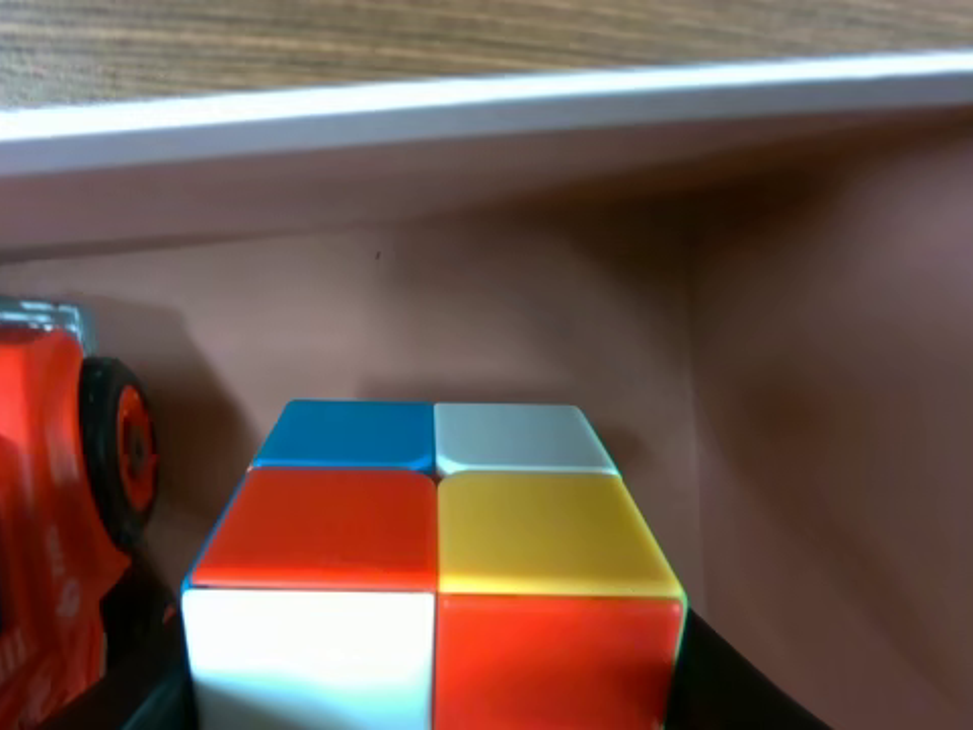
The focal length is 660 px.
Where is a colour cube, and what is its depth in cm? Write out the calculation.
Location: (432, 587)
Endpoints: (197, 565), (667, 565)
Span in the image = 667 - 197 = 470 px
True span ≈ 5.3 cm
Distance = focal length · true span / span in the image = 660 · 5.3 / 470 = 7.4 cm
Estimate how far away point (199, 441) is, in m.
0.13
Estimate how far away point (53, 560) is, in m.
0.09
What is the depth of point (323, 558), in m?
0.07
